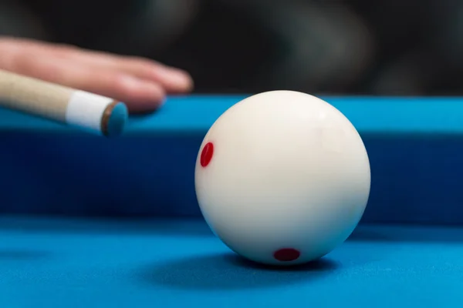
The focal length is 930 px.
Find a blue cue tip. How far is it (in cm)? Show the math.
Position in the image: (114, 119)
Edges: (107, 136), (122, 102)
Apparent span = √((122 - 107)² + (136 - 102)²) = 37 px
Real span ≈ 1.2 cm
Distance = focal length × real span / apparent span = 930 × 1.2 / 37 = 30.2 cm
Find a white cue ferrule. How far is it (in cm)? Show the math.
Position in the image: (86, 110)
Edges: (65, 112), (113, 101)
Apparent span = √((113 - 65)² + (112 - 101)²) = 49 px
Real span ≈ 1.6 cm
Distance = focal length × real span / apparent span = 930 × 1.6 / 49 = 30.4 cm
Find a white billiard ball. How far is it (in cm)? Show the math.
Position in the image: (282, 177)
Edges: (197, 163), (368, 192)
Apparent span = √((368 - 197)² + (192 - 163)²) = 173 px
Real span ≈ 5.8 cm
Distance = focal length × real span / apparent span = 930 × 5.8 / 173 = 31.2 cm
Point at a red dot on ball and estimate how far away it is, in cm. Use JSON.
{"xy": [286, 254], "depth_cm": 31.3}
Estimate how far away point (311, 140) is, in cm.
30.6
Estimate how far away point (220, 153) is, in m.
0.312
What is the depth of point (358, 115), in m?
0.393
